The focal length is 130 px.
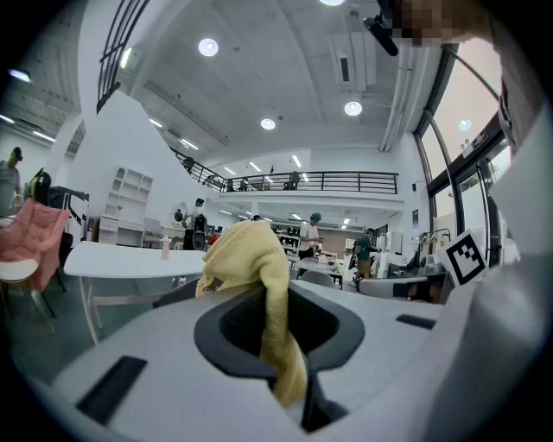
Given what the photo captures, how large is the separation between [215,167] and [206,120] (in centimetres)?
391.5

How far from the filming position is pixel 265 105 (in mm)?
4407

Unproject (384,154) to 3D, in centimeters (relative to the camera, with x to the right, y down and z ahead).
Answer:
(431.4, -254.0, 398.9)

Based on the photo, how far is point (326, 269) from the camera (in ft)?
5.420

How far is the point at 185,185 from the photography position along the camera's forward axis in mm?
3679

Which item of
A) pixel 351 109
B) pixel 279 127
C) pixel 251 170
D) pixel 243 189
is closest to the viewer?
pixel 351 109

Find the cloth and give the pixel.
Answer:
[260,276]

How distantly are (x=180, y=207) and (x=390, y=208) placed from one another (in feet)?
22.123

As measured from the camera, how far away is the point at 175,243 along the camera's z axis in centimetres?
302.4

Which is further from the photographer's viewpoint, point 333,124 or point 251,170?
point 251,170

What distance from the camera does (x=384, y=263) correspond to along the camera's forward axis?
10.793 ft

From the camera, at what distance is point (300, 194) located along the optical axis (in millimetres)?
4815

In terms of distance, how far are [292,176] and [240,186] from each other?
290.6cm

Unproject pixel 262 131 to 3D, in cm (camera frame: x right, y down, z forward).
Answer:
(-65.9, -443.0, 589.2)

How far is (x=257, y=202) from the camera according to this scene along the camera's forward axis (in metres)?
5.688

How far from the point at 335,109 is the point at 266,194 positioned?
4.519 m

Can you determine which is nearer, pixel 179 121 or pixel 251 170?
pixel 179 121

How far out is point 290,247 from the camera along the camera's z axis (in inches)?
201.22
